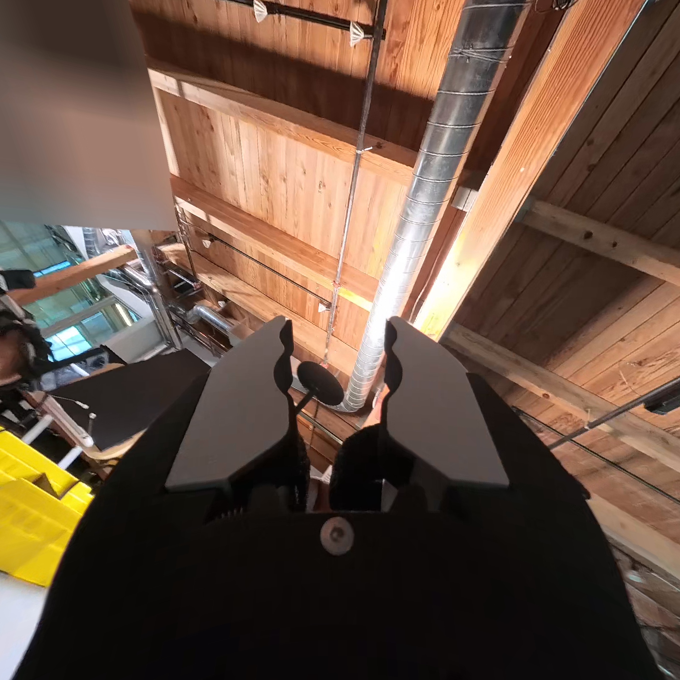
Question: Straight-line distance, point [242, 141] to point [532, 420]? (in feet) Round it. Say it as you would aloud.
Answer: fourteen feet

Question: depth of point [242, 141]
(in feet) Round it. Say it as you would aloud.
Answer: ten feet

Question: What's the depth of point [532, 420] in this frame? (in feet) Round it. Say it as you would aloud.
Answer: ten feet

